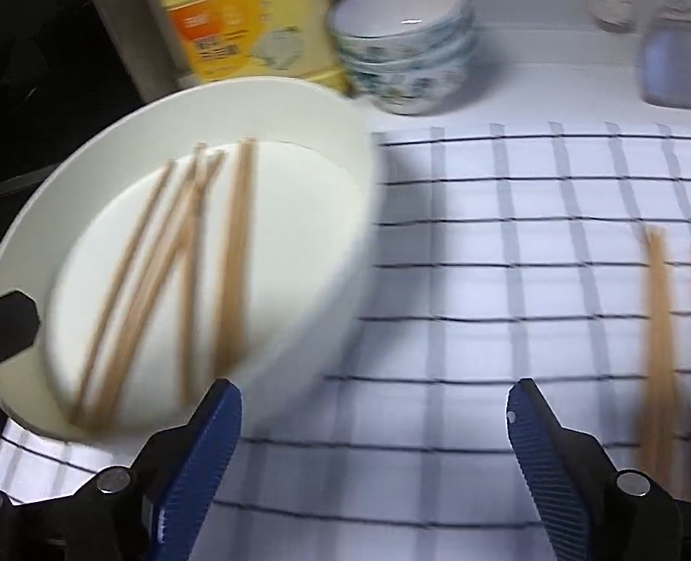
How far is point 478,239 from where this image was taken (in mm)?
295

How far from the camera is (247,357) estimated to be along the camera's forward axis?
0.253m

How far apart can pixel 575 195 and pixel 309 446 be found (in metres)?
0.243

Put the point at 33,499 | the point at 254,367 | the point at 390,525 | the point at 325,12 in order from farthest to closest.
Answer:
1. the point at 325,12
2. the point at 33,499
3. the point at 390,525
4. the point at 254,367

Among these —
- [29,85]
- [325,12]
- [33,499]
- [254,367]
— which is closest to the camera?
[254,367]

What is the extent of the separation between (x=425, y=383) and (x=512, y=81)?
0.318 meters

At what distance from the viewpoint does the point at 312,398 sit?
252mm

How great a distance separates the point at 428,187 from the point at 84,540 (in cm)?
31.1

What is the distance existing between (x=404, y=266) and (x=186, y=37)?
0.915 ft

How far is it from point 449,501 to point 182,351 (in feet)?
0.564

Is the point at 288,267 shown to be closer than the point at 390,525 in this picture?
No

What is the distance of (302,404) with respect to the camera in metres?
0.251

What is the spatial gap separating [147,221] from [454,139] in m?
0.247

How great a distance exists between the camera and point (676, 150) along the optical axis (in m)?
0.288

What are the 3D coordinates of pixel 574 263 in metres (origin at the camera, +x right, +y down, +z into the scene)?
(0.144, -0.011, 0.268)

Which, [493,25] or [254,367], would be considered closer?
[254,367]

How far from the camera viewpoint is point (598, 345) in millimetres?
234

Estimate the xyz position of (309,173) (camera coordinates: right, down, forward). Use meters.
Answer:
(-0.027, -0.078, 0.333)

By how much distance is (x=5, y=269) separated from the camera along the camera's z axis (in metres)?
0.283

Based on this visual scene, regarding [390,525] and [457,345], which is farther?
[457,345]

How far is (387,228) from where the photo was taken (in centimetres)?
31.7

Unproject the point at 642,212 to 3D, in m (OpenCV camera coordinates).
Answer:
(0.209, -0.049, 0.278)

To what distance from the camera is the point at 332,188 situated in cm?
31.7
